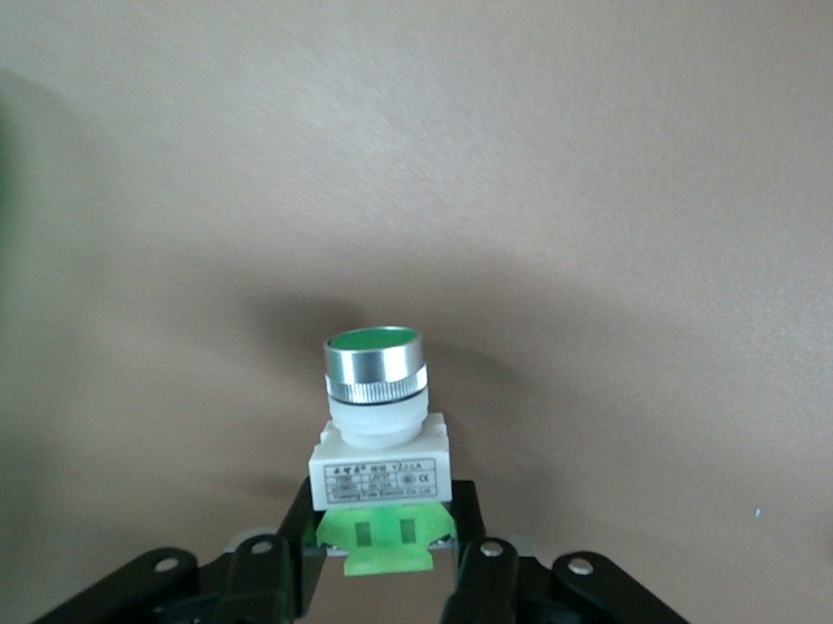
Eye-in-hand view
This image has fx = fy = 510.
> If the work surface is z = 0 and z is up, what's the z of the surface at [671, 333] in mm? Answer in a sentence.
Its height is 0 mm.
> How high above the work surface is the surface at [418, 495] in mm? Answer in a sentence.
It's 44 mm up.
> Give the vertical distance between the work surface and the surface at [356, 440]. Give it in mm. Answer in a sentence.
Its height is 40 mm.
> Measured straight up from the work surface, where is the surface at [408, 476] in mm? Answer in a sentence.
It's 44 mm up.
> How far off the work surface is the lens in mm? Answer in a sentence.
It's 160 mm up.
